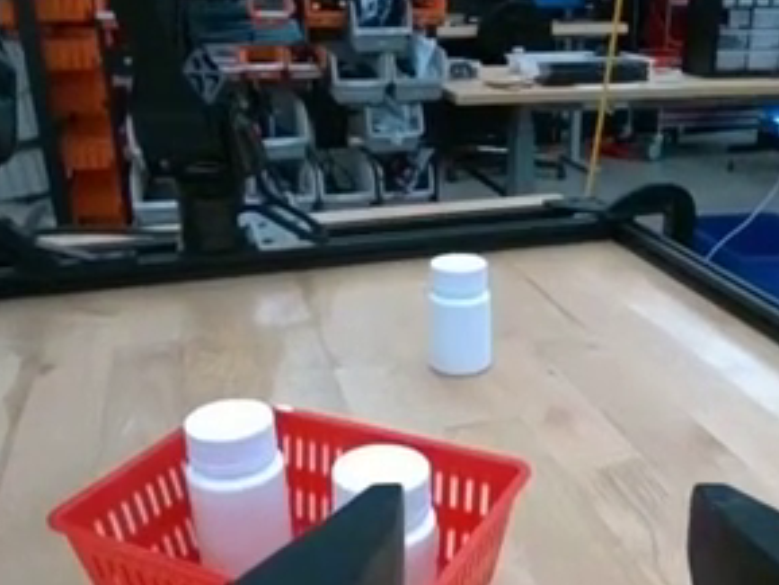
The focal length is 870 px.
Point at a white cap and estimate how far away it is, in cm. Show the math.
Pixel: (230, 427)
Edges: (187, 438), (276, 438)
Size in pixels = 276 - 187 = 89 px
Physical size ≈ 3.4 cm
Distance from the camera = focal length · physical size / size in pixels = 870 · 3.4 / 89 = 33.2 cm
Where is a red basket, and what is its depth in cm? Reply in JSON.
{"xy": [136, 489], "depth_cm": 34.8}
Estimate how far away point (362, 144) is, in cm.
218.9
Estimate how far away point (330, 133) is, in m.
2.221
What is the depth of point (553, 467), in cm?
45.1
